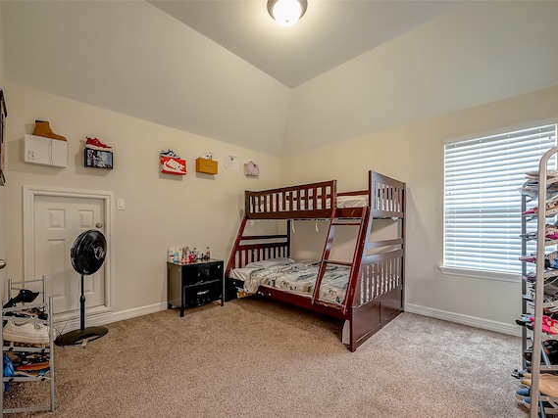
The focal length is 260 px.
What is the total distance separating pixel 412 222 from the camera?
339cm

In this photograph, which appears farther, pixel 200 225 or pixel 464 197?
pixel 200 225

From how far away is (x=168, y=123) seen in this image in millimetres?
3310

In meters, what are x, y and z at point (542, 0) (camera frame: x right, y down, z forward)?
(2.15, -1.71, 2.24)

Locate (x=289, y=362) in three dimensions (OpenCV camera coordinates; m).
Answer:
(0.08, 1.25, 2.13)

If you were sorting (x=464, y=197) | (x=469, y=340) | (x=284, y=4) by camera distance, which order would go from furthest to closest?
(x=464, y=197) → (x=469, y=340) → (x=284, y=4)

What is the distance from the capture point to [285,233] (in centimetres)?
469

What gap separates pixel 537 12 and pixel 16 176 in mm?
4806

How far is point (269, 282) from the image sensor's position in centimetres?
318

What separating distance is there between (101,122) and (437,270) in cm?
424

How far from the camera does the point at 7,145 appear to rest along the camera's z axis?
2254 millimetres

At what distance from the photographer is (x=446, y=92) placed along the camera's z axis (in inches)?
119

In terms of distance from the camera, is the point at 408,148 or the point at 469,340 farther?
the point at 408,148

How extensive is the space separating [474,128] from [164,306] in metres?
4.23

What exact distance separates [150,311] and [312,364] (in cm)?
213

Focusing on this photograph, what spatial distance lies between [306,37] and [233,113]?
1388 millimetres

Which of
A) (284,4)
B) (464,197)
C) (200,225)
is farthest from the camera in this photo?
(200,225)

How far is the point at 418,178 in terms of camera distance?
3.35 metres

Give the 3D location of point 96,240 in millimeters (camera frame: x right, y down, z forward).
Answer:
(-1754, 301, 2422)

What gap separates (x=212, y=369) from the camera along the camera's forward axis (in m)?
1.99

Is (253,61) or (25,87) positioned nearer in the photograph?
(25,87)

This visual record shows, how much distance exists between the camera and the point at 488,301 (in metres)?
2.86

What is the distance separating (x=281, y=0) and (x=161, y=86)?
5.37 feet
